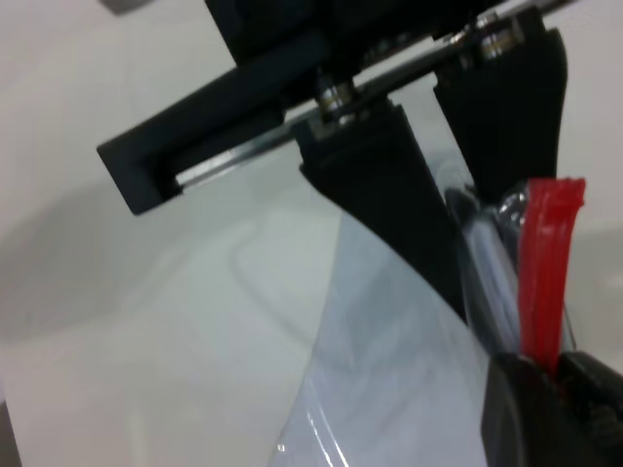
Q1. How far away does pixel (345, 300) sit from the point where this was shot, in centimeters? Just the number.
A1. 35.2

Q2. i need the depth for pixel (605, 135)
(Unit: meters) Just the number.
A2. 0.340

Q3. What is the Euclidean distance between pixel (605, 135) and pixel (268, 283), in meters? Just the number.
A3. 0.216

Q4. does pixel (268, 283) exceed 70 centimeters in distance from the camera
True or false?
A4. false

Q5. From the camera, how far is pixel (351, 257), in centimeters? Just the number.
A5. 36.2

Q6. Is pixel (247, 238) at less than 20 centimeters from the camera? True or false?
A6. false

